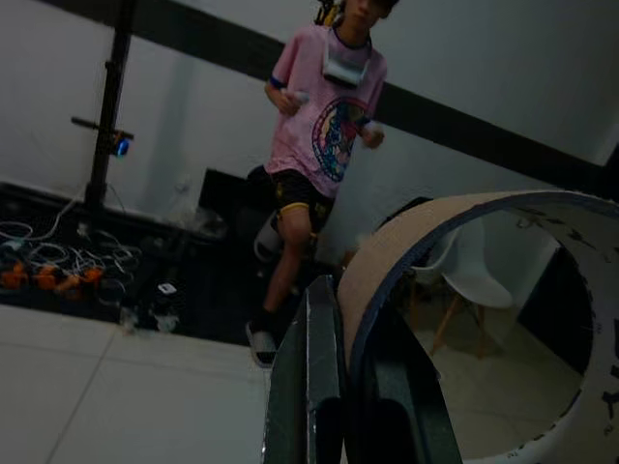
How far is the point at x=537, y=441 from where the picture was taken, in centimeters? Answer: 11.5 cm
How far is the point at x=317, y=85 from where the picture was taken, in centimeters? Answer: 146.4 cm
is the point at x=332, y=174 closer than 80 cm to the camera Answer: no
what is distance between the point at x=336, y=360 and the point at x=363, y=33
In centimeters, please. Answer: 153.9 cm
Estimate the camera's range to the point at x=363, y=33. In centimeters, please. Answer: 141.8 cm
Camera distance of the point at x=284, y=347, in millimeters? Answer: 78 mm
